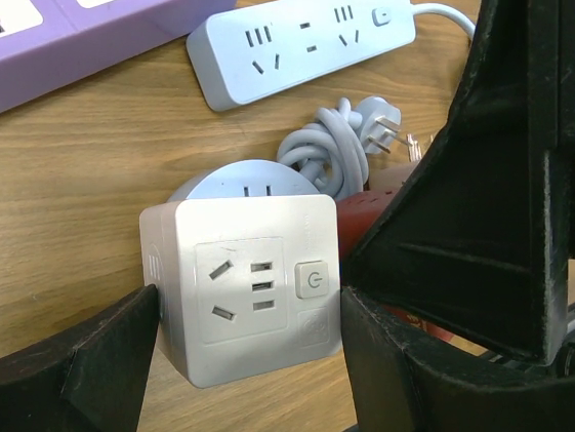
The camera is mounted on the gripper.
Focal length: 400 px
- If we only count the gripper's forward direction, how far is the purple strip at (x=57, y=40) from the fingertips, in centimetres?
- 7.2 cm or so.
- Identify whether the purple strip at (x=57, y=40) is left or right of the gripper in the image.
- Confirmed: left.
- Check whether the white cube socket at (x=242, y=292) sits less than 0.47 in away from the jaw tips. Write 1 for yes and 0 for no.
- 0
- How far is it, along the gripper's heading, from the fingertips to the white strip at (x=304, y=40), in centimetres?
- Approximately 15.0 cm.
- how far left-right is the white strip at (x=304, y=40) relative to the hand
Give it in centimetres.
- 2.9 cm to the right, approximately.
